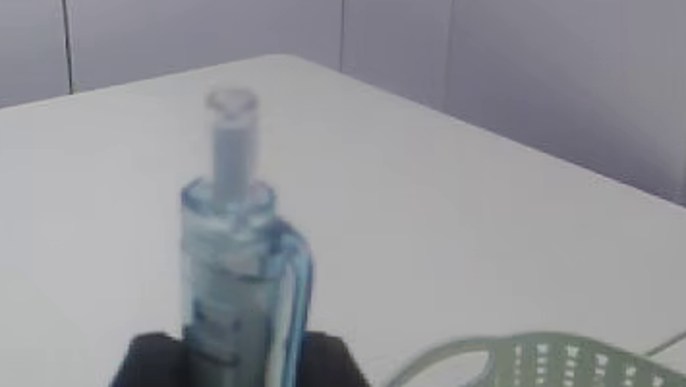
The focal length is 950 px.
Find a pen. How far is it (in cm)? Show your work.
Pixel: (246, 260)
Endpoints: (189, 370), (294, 371)
Apparent size = √((294 − 189)² + (371 − 370)²) = 105 px
Real size ≈ 1.2 cm
Depth = focal length × real size / apparent size = 950 × 1.2 / 105 = 10.9 cm
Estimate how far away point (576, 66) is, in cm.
89.0
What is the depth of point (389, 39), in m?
1.18
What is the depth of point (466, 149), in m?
0.84
